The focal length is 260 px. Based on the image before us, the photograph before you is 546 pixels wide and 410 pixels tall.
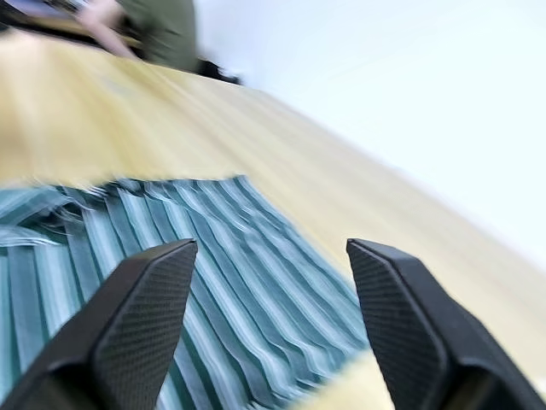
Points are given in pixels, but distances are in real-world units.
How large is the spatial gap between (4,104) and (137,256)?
437mm

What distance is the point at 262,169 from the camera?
437 millimetres

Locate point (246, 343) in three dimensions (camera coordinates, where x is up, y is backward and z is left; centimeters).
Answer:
(-9.2, -19.3, 2.0)

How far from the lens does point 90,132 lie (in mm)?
347

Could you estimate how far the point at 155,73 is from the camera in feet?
2.337

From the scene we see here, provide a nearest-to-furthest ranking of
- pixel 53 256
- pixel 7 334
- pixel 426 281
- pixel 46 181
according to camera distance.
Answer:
pixel 426 281, pixel 7 334, pixel 53 256, pixel 46 181

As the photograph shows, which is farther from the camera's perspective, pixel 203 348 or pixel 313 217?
pixel 313 217

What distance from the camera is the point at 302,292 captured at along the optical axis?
250mm

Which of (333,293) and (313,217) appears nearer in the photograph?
(333,293)

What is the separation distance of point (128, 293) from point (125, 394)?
2.2cm

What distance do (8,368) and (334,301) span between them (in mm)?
236

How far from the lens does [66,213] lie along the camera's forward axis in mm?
222

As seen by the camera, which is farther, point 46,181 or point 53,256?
point 46,181

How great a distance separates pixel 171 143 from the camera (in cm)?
40.3

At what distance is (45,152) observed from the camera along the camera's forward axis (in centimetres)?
28.4

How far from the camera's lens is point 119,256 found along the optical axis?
210mm

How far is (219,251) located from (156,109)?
0.377 meters

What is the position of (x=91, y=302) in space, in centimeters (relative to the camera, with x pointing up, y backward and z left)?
(-1.9, -6.1, 4.3)

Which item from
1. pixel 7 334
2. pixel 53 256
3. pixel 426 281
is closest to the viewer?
pixel 426 281

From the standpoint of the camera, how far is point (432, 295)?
0.061 metres

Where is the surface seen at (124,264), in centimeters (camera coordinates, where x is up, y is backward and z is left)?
(-1.2, -7.3, 4.2)

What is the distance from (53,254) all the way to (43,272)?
1.8 centimetres

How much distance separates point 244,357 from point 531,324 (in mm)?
399
